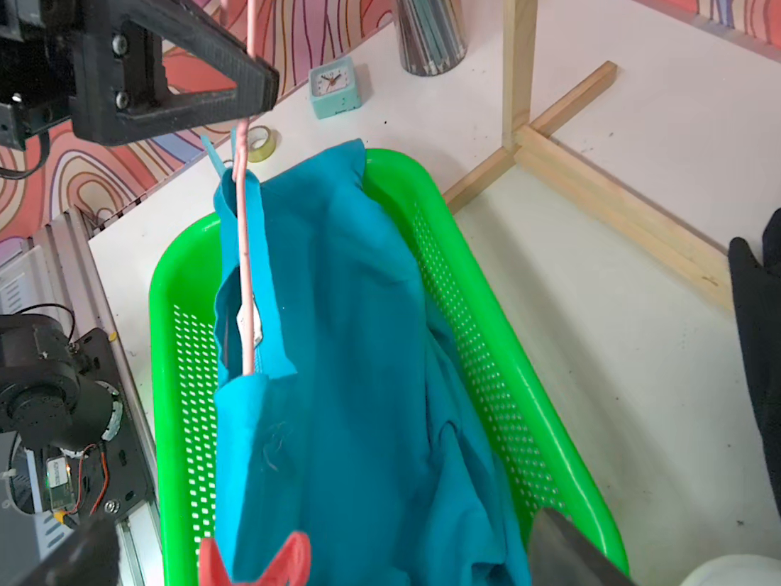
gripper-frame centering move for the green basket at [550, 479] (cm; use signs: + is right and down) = (+13.1, +15.1)
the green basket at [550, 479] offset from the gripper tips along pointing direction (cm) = 14.5
